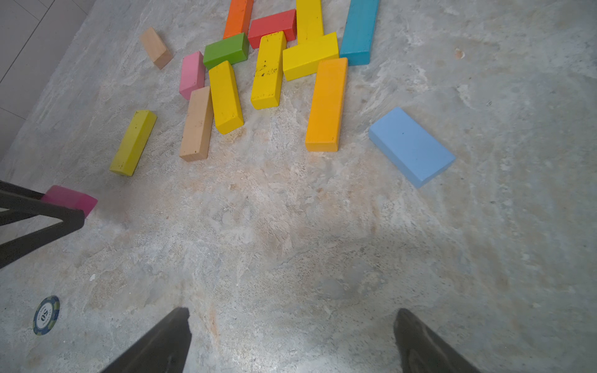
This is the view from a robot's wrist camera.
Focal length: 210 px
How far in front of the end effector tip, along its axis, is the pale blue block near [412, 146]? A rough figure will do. It's 101 mm.
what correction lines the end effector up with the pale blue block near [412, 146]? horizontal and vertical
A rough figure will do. About 95 mm right and 48 mm up.
